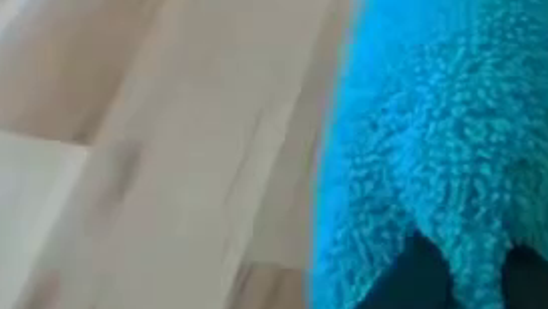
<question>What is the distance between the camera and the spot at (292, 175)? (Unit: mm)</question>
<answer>149</answer>
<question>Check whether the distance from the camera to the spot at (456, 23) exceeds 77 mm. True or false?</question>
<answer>true</answer>
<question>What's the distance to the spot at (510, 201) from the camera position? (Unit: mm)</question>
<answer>94</answer>
